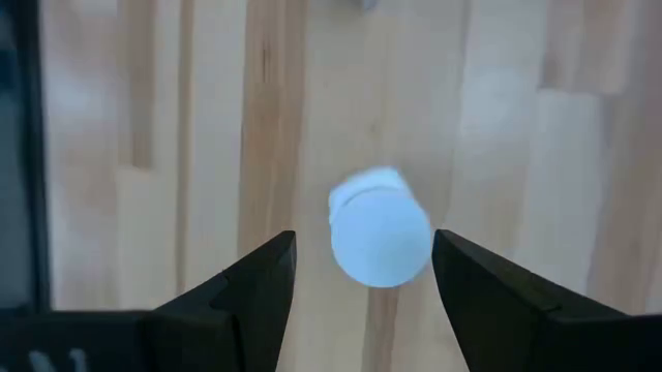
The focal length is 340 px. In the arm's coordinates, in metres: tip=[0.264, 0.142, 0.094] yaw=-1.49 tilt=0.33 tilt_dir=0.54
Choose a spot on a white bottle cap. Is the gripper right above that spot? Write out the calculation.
White bottle cap: pixel (380, 235)
Going straight down, the gripper lands at: (369, 234)
Offset right in the picture ≈ 0.005 m
Offset up in the picture ≈ 0.000 m
Picture right, in the arm's axes = (cos(yaw), sin(yaw)) = (cos(-1.49), sin(-1.49)) = (0.081, -0.997)
Picture up, in the arm's axes = (-sin(yaw), cos(yaw)) = (0.997, 0.081)
Move = offset right × picture right + offset up × picture up = 0.005 × (0.081, -0.997) + 0.000 × (0.997, 0.081) = (0.000, -0.005) m
Goal = tip + move = (0.264, 0.142) + (0.000, -0.005) = (0.264, 0.137) m
Distance to move = √(0.000² + (-0.005)²) = 0.005 m
Lined up (within 0.02 m)? 0.005 < 0.02, so yes
